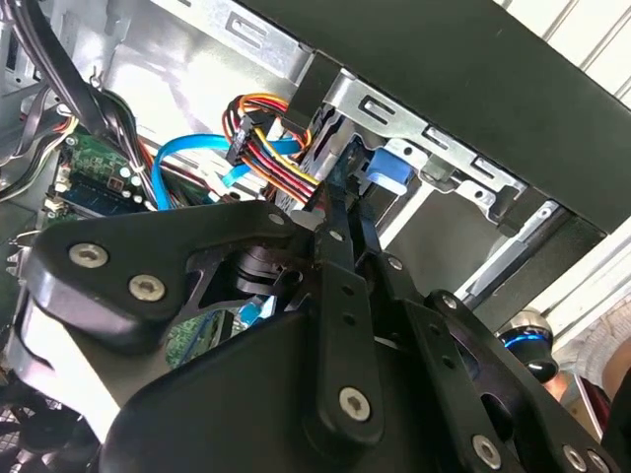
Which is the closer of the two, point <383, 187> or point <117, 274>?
The nearer one is point <117, 274>.
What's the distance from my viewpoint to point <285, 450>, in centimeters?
Somewhere near 5.8cm.
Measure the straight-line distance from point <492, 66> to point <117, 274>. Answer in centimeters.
approx 11.5cm
